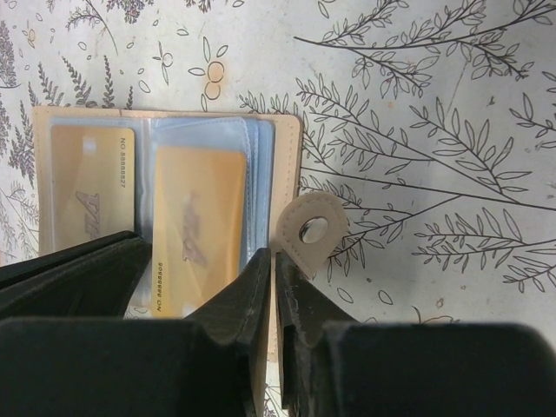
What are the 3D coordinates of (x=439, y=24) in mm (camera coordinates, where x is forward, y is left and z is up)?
(115, -49, 56)

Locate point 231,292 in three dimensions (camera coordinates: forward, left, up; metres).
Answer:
(0.097, 0.012, -0.022)

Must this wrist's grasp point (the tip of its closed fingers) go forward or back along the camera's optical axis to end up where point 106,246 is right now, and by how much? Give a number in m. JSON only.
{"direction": "forward", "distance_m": 0.027}

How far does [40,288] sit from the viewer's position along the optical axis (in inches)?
5.70

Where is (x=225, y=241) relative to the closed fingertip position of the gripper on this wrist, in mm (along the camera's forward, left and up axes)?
(15, 21, 6)

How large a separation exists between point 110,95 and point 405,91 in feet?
0.519

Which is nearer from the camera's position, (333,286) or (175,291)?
(333,286)

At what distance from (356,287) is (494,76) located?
8.2 centimetres

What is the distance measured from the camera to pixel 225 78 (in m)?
0.161

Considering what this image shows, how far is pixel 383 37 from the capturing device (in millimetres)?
125

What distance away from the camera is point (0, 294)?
0.141 metres

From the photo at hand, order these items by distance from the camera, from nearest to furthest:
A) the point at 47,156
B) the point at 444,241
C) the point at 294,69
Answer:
the point at 444,241 → the point at 294,69 → the point at 47,156

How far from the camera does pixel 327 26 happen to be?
134 millimetres

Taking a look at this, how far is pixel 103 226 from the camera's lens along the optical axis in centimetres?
19.9

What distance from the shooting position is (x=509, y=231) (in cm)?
11.2

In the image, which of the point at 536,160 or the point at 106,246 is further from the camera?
the point at 106,246

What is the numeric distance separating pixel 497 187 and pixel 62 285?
164 millimetres

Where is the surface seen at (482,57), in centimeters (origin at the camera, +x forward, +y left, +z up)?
(11.0, -6.0, 4.4)

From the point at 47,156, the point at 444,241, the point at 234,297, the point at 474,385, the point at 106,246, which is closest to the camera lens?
the point at 474,385

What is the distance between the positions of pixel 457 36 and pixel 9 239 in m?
0.338

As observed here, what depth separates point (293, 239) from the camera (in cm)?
13.0

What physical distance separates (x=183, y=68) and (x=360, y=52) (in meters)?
0.086

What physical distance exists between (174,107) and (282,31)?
66 mm

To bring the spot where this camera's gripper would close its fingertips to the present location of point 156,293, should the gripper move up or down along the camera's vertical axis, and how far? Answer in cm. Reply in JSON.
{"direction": "down", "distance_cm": 2.4}

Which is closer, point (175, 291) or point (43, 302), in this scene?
point (43, 302)

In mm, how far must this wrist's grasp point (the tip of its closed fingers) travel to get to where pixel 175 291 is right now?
65

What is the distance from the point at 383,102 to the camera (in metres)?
0.127
